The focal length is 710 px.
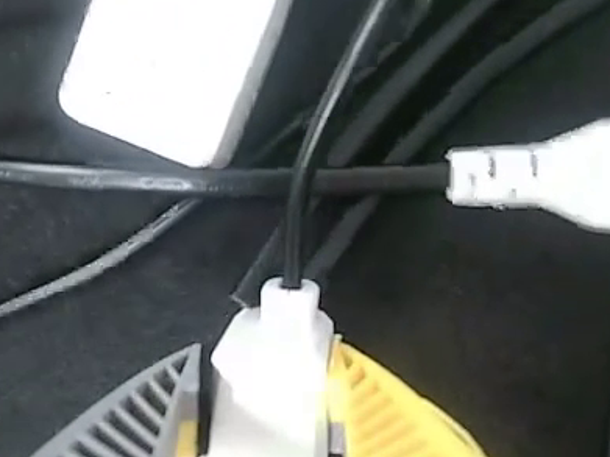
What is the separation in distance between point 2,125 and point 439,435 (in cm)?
10.8

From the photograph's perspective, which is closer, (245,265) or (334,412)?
(334,412)

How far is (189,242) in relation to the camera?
146 mm

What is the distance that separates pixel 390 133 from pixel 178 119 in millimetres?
43

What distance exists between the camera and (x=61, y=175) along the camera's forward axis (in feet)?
0.44

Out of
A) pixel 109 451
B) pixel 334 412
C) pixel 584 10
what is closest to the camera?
pixel 109 451

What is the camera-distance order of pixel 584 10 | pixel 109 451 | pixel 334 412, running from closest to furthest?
pixel 109 451
pixel 334 412
pixel 584 10

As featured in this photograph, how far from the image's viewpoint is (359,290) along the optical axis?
0.477 feet

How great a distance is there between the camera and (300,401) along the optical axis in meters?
0.11

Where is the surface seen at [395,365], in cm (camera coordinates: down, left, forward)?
(2.8, -1.9, 14.6)

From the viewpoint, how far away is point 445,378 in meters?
0.15

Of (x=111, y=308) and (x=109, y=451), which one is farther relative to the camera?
(x=111, y=308)

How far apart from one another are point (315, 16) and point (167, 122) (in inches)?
1.48

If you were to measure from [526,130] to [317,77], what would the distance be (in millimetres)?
41

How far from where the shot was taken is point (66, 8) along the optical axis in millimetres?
143

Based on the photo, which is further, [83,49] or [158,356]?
[158,356]

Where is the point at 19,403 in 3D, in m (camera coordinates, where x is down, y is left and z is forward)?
(0.039, 0.064, 0.154)

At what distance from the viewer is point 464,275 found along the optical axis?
14.4cm

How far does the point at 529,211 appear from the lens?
0.14 meters

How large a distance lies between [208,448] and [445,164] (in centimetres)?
6.6

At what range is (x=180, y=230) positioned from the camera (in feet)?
0.48

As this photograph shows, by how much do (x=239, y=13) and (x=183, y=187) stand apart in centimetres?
3.2

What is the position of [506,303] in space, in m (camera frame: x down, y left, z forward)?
(0.015, -0.040, 0.144)
